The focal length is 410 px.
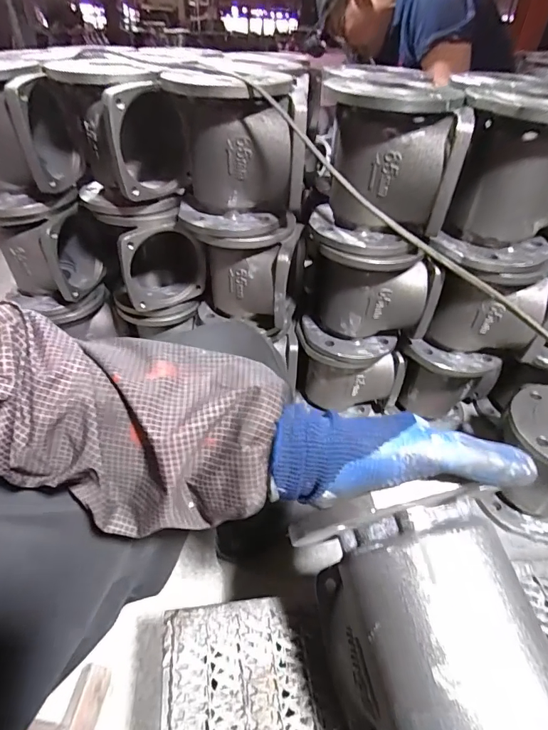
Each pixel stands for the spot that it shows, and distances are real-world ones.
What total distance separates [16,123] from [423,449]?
0.698m

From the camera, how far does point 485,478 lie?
0.782 ft

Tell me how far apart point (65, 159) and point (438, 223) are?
0.636 metres

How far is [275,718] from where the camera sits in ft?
1.171

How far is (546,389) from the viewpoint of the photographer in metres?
0.675

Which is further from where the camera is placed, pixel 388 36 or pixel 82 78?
pixel 388 36

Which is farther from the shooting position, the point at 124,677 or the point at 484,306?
the point at 484,306

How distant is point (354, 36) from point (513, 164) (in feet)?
3.016

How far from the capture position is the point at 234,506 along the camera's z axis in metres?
0.246

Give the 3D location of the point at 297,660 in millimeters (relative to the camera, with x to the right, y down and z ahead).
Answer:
(22, 282, 389)

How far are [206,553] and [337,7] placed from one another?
54.91 inches

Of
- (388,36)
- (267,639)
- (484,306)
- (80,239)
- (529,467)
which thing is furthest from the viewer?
(388,36)

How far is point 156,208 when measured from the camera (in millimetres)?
681

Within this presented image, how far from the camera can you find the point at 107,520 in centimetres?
25.6

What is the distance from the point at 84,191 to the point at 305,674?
764 millimetres

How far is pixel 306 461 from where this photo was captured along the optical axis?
24.4 centimetres

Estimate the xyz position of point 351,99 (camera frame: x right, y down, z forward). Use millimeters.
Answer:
(89, -307, 470)

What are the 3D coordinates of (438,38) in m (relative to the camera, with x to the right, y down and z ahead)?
(0.386, -0.769, 0.957)

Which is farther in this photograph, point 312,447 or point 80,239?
point 80,239

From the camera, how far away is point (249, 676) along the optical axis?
0.378 metres

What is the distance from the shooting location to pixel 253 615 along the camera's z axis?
0.412 m

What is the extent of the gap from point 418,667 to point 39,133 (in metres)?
0.888

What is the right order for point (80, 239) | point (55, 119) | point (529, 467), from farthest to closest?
1. point (80, 239)
2. point (55, 119)
3. point (529, 467)
